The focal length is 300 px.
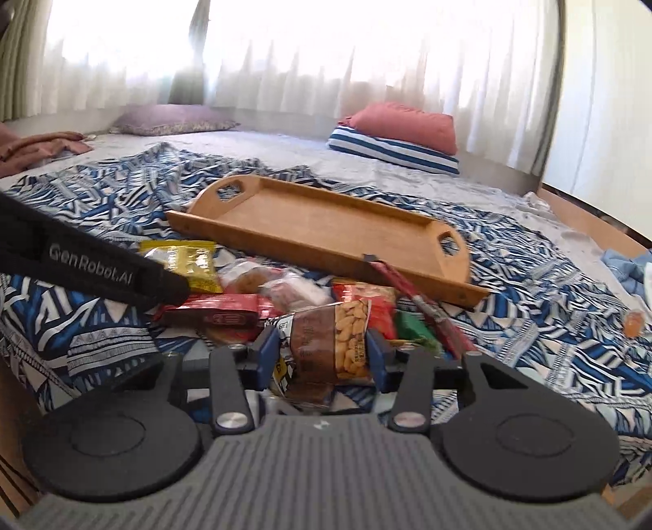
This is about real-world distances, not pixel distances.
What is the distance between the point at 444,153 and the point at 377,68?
26.34 inches

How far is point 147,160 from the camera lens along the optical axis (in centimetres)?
64.1

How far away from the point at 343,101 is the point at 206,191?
4.904 feet

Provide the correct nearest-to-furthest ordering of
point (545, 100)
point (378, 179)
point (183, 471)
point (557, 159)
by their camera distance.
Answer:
point (183, 471) → point (378, 179) → point (557, 159) → point (545, 100)

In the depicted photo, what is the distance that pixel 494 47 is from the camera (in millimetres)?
1263

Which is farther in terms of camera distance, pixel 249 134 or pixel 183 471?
pixel 249 134

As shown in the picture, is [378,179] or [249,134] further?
[249,134]

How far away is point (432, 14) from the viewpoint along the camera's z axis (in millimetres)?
1266

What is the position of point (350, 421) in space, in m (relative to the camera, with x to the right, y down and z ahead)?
(0.006, 0.034, 0.057)

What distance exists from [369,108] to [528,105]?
1.029 m

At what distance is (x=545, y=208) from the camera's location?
3.663ft

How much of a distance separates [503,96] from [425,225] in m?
1.541

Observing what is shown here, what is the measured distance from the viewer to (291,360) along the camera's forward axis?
0.453 ft

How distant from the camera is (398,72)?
1.485 m

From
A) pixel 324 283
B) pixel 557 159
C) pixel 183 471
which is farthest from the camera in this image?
pixel 557 159

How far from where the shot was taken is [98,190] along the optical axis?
1.334 feet

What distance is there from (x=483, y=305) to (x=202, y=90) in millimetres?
1985

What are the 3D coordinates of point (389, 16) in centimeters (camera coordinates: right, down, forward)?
(39.2, -142.1, 132.4)

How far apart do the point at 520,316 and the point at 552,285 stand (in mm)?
168

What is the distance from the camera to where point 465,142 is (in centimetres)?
155.5

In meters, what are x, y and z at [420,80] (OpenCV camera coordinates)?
(0.573, -1.046, 1.483)

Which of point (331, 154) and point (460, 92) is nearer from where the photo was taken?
point (331, 154)

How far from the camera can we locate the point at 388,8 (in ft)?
4.265
